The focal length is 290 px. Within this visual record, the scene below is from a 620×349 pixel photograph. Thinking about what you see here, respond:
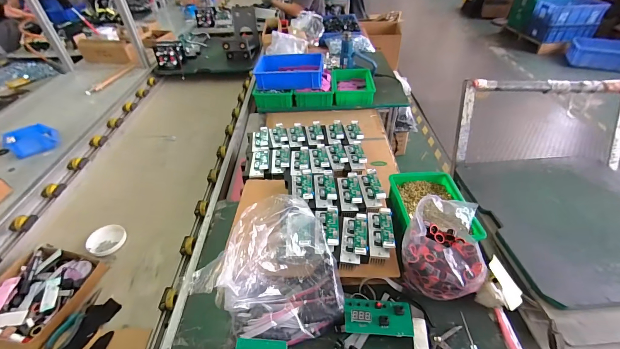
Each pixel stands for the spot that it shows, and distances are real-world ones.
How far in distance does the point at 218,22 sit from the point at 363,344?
93.20 inches

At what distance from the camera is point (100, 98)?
1.43m

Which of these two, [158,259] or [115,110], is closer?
[158,259]

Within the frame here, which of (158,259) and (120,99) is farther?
(120,99)

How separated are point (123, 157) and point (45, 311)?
637mm

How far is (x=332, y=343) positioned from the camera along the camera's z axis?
0.58m

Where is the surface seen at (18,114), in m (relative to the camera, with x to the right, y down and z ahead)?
(-1.233, -0.255, 1.243)

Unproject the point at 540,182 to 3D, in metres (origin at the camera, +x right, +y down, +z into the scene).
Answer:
(0.867, 0.030, 1.105)

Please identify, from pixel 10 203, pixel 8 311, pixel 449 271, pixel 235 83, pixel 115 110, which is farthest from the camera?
pixel 235 83

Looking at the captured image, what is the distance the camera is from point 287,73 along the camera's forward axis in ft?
4.15

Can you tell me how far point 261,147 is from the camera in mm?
973

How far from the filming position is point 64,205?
3.179ft

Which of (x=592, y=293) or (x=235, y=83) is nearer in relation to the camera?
(x=592, y=293)

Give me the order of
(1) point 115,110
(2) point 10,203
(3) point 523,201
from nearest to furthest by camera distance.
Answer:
(2) point 10,203, (3) point 523,201, (1) point 115,110

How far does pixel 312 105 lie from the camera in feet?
4.34

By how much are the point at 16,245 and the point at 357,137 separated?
1.07m

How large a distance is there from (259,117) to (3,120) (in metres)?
1.02

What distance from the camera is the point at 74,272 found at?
2.563 ft

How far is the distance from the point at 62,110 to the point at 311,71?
1.10m

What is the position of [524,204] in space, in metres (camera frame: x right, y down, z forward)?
(0.811, 0.115, 1.113)

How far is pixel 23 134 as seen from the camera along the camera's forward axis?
1.09m

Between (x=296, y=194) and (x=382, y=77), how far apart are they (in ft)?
3.19

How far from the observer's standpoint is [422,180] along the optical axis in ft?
2.87
